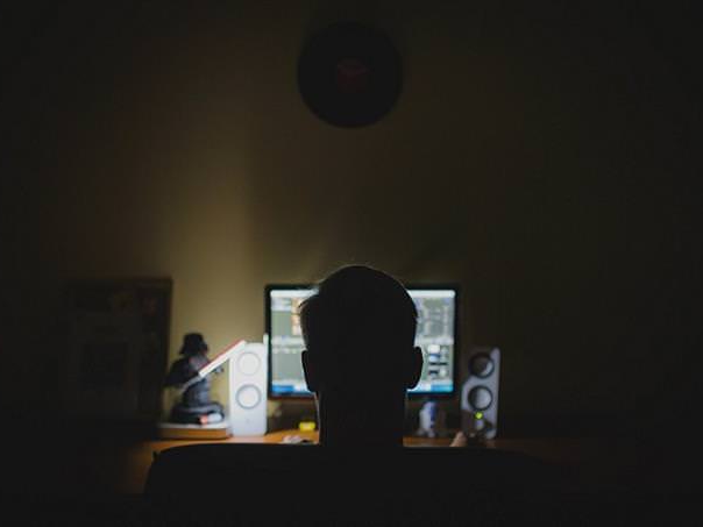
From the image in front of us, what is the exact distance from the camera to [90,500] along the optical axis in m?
1.05

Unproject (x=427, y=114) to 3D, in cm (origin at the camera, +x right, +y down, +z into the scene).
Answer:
(26, -50, 217)

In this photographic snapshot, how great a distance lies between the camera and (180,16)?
84.4 inches

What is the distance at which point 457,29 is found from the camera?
2.15 meters

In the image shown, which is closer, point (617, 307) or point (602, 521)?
point (602, 521)

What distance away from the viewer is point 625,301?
2.22 metres

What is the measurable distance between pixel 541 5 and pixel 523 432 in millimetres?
1409

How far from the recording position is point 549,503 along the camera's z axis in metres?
0.97

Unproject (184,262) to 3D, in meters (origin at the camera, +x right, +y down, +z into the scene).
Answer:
(-0.56, 0.00, 2.20)

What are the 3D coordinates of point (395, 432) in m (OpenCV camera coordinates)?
(0.08, 0.30, 1.16)

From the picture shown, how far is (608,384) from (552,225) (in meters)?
0.58

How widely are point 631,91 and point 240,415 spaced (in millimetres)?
1676

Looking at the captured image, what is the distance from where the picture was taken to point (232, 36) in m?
2.15

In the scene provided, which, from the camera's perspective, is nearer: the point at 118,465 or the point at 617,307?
the point at 118,465

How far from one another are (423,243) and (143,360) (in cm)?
100

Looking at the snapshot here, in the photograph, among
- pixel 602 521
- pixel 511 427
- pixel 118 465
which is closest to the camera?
pixel 602 521

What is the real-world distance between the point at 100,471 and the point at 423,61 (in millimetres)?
1586

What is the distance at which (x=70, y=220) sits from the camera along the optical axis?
7.19ft

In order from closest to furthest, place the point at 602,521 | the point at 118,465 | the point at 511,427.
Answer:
the point at 602,521
the point at 118,465
the point at 511,427

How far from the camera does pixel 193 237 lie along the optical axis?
2197mm

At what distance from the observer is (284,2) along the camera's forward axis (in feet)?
7.01

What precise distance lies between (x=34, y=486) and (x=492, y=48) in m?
1.87
